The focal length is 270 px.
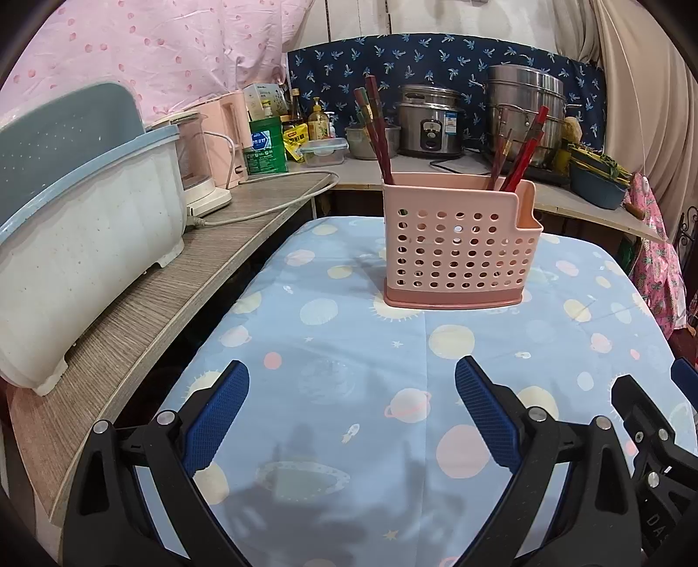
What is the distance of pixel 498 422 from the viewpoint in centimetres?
6.9

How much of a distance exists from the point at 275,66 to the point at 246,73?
0.594 feet

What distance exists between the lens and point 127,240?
0.232m

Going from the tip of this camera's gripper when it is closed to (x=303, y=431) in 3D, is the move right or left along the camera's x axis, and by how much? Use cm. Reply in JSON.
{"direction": "left", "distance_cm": 3.9}

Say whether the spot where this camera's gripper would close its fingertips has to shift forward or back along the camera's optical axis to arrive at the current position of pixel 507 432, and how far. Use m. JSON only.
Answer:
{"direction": "back", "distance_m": 0.068}

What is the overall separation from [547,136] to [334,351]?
842 millimetres

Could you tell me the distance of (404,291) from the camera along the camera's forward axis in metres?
0.308

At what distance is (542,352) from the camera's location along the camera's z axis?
0.762ft

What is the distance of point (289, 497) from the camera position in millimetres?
154

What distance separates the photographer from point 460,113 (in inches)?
28.32

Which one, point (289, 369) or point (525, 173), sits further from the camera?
point (525, 173)

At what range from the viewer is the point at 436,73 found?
0.796 meters

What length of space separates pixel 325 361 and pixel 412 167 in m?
0.644

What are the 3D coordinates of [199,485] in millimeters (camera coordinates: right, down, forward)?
(-130, 174, 153)

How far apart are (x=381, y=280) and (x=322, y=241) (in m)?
0.151

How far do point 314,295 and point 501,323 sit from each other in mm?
236

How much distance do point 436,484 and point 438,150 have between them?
880mm

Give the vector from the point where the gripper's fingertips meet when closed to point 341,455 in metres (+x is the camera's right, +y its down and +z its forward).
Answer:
(-0.007, 0.104, 0.053)

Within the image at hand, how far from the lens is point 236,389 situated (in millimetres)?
97

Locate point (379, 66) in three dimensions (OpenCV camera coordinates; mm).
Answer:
(123, -897, 844)

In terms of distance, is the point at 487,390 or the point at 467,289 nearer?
the point at 487,390

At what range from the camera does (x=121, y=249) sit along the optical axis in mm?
226

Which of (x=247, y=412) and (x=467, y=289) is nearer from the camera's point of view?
(x=247, y=412)

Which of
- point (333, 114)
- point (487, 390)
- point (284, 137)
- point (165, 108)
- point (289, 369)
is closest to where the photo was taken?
point (487, 390)

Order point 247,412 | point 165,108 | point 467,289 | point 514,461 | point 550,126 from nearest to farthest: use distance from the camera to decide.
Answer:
point 514,461
point 247,412
point 467,289
point 165,108
point 550,126

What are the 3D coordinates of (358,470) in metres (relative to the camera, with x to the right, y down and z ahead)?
(0.007, 0.146, 0.172)

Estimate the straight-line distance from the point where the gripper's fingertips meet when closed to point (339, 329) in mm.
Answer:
166
